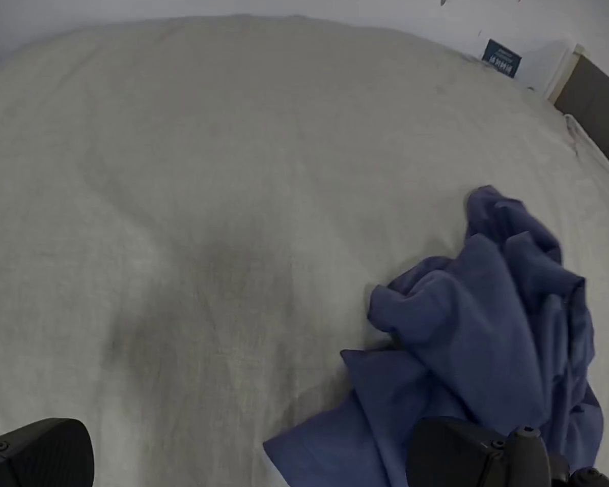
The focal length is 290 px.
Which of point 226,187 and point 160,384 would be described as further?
point 226,187

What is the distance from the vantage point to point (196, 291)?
169mm

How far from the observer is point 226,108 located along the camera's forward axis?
289mm

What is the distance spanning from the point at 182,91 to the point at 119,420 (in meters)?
0.346

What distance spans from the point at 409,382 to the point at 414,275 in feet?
0.258

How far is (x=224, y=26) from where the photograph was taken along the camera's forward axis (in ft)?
1.707

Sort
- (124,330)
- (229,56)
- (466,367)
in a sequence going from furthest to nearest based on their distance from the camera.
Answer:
(229,56) → (124,330) → (466,367)

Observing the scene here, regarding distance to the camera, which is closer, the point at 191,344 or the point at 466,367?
the point at 466,367

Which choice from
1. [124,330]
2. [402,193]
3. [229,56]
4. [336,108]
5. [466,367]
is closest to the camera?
[466,367]

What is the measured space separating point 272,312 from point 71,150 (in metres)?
0.259

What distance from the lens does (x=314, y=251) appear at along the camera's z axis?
0.667 feet

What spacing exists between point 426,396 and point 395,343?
4.4cm

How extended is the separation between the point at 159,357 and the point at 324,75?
414 millimetres

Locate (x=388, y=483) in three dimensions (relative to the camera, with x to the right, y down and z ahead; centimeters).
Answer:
(5.1, 12.2, 11.3)

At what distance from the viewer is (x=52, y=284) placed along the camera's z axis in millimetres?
147

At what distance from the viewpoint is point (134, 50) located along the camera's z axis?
15.53 inches

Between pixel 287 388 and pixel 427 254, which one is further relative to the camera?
pixel 427 254

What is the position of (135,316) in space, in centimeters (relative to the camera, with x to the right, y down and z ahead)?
(-10.3, 4.4, 15.2)

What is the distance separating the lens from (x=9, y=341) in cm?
11.6

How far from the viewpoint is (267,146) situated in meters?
0.259

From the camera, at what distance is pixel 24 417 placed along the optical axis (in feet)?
0.311

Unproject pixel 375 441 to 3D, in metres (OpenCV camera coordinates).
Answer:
(0.041, 0.098, 0.121)

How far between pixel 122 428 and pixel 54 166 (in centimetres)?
25.0
